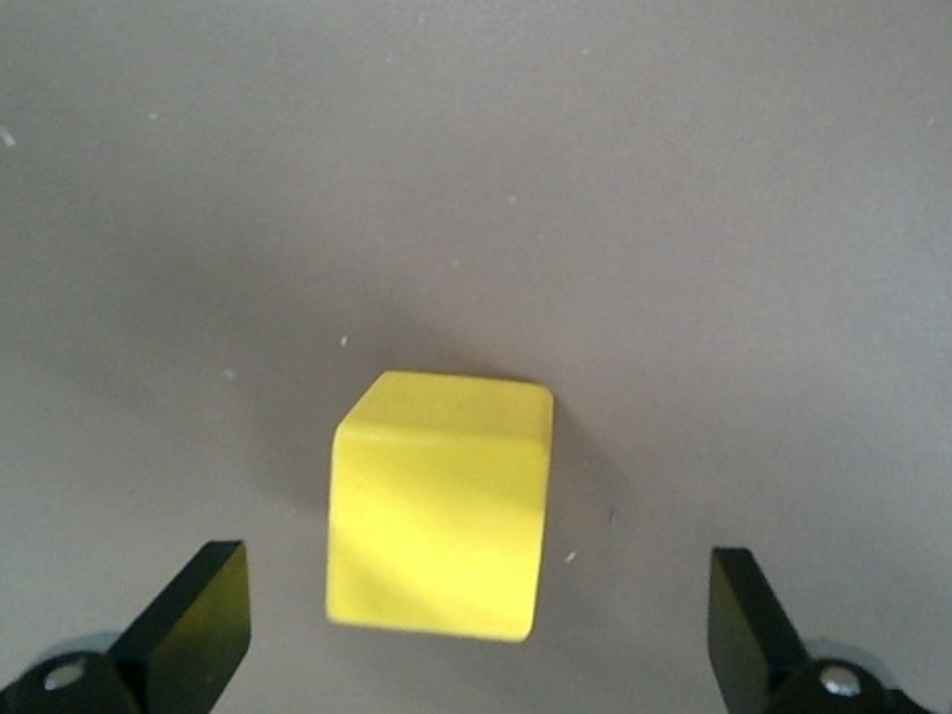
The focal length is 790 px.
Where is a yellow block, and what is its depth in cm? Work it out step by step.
Location: (440, 470)
Endpoints: (333, 493), (543, 514)
Apparent size = √((543 − 333)² + (514 − 493)²) = 211 px
Real size ≈ 4.6 cm
Depth = focal length × real size ÷ apparent size = 790 × 4.6 ÷ 211 = 17.2 cm
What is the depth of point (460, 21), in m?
0.21
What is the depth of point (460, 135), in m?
0.21
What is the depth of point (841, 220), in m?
0.21
